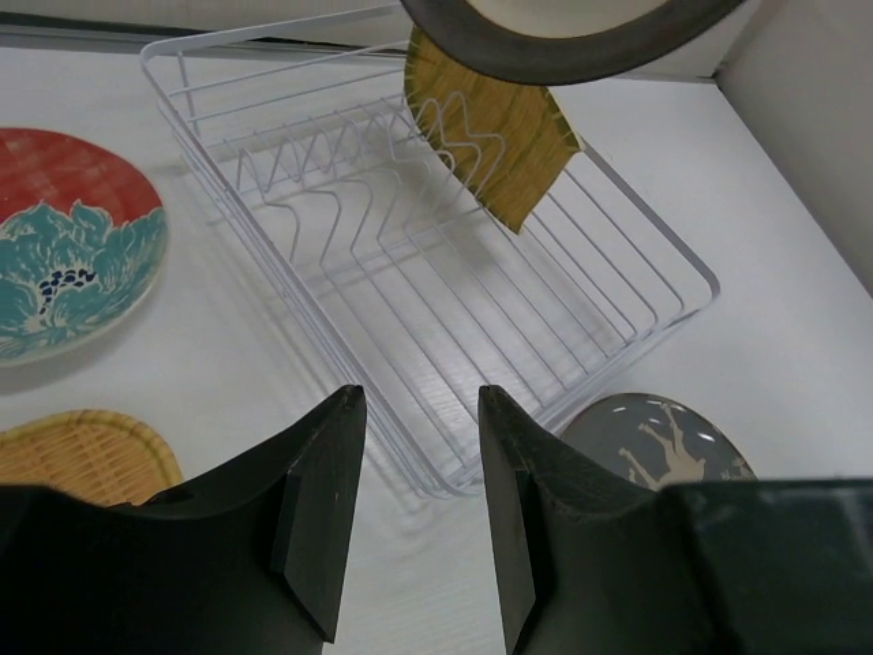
Operator: What's the spacing between the jaw tips and the yellow ribbed plate at (98, 456) (centimeters)? No need to be exact. Digits only.
Robot: 30
Operator: How far are you from the dark plate at (501, 53)? Measure from the fingertips. Answer in centimeters. No need to be exact. Digits only.
Robot: 21
